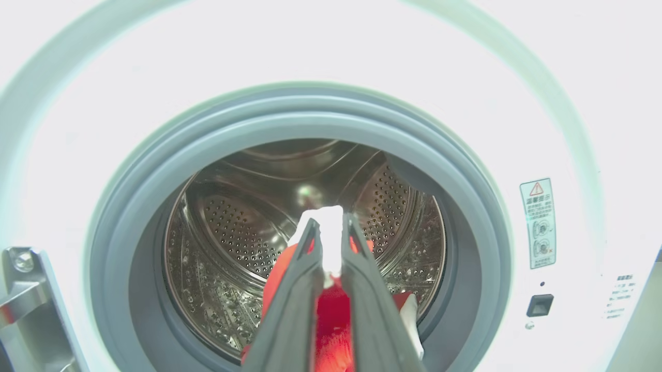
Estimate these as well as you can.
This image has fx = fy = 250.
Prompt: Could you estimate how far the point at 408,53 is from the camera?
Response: 5.3 inches.

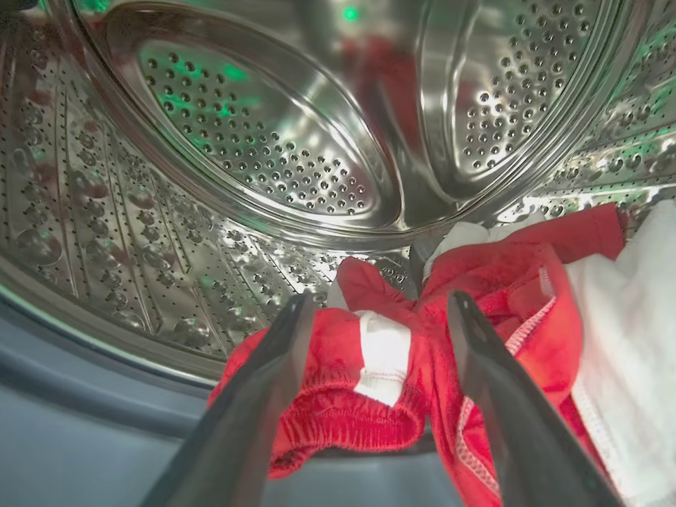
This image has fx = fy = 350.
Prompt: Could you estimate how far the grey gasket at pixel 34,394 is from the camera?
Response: 5.8 inches.

